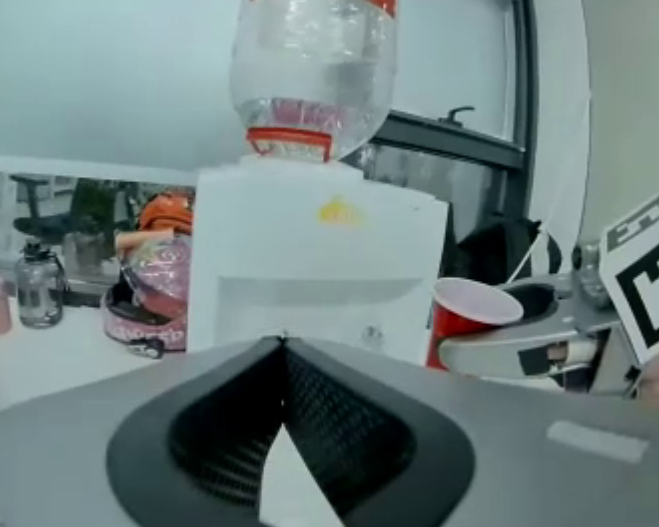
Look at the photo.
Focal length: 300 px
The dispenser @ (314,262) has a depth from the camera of 0.306 m.
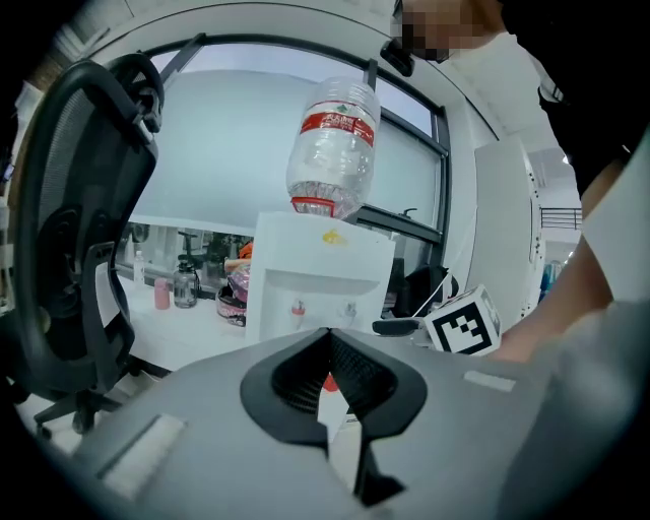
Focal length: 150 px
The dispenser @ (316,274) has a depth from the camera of 0.278 m.
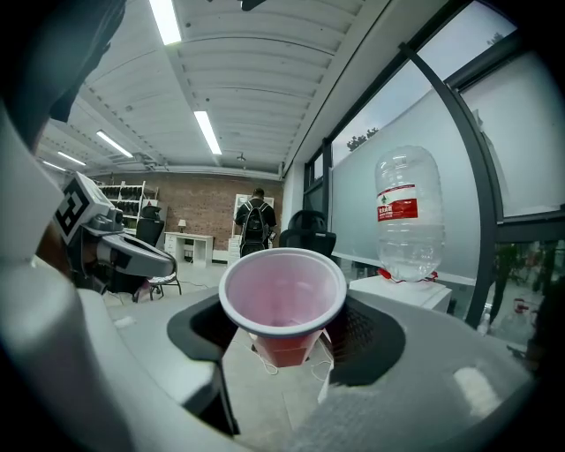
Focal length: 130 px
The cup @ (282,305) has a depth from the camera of 0.104 m.
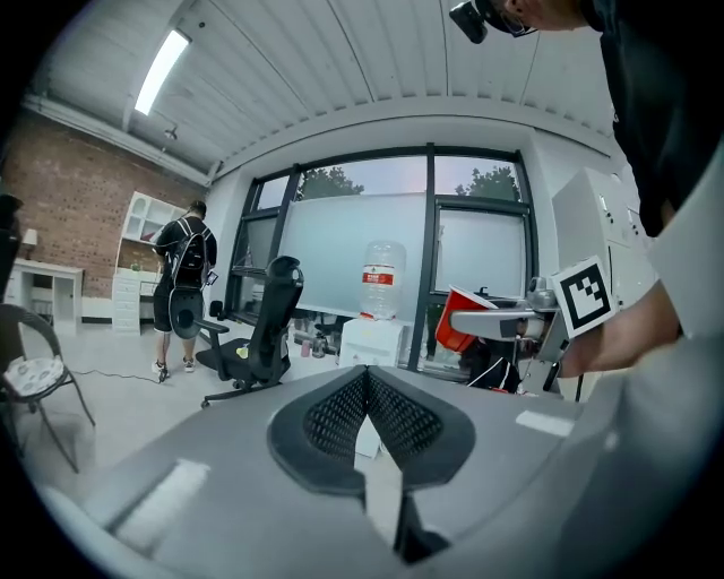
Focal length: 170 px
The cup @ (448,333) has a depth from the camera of 0.213 m.
